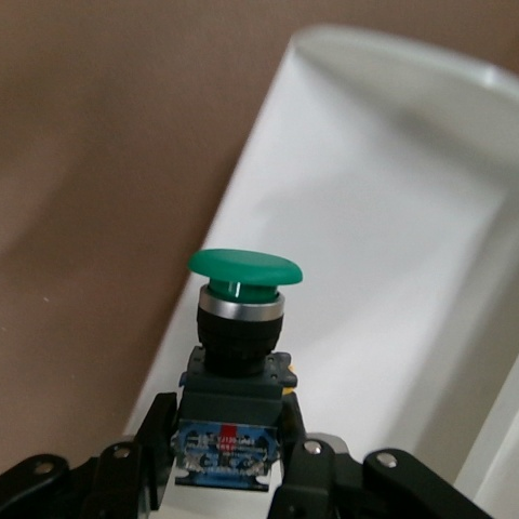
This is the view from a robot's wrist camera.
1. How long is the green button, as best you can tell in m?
0.032 metres
